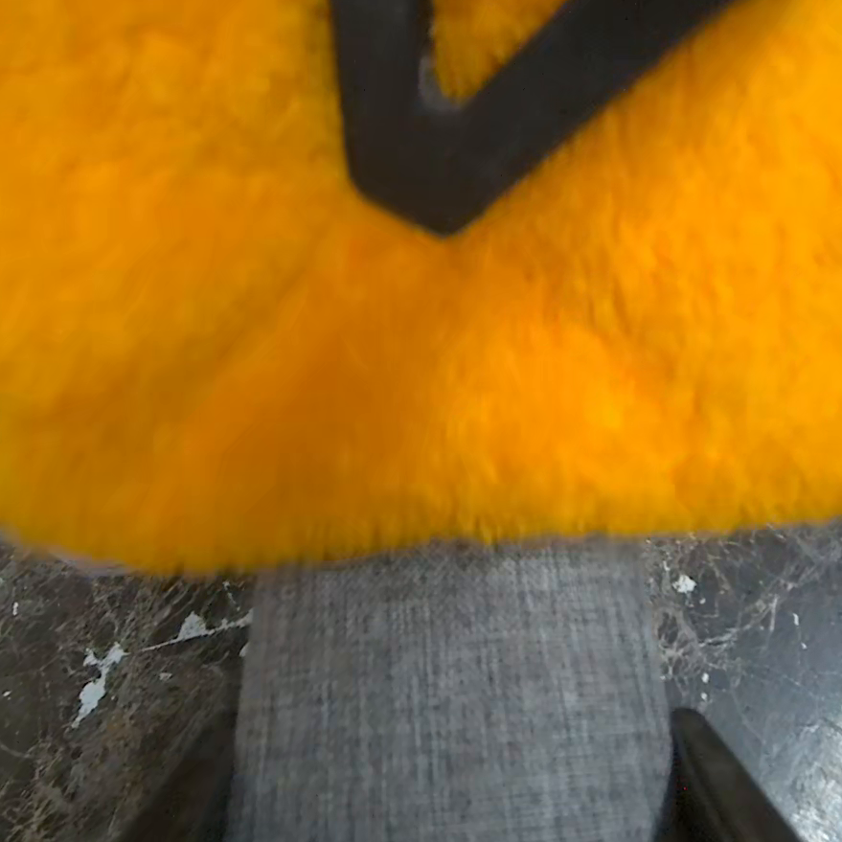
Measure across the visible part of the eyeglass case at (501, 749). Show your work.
Physical size: about 5.5 cm
Edge pixels: (236, 749), (671, 749)
Apparent size = 671 - 236 = 435 px
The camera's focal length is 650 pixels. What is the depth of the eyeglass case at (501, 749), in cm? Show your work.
Distance from the camera = focal length * physical size / apparent size = 650 * 5.5 / 435 = 8.2 cm
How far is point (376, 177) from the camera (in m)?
0.08
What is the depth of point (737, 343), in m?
0.07
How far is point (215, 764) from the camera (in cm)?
8.2
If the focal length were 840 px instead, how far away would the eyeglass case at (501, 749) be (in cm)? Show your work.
Distance from the camera = focal length * physical size / apparent size = 840 * 5.5 / 435 = 10.6 cm
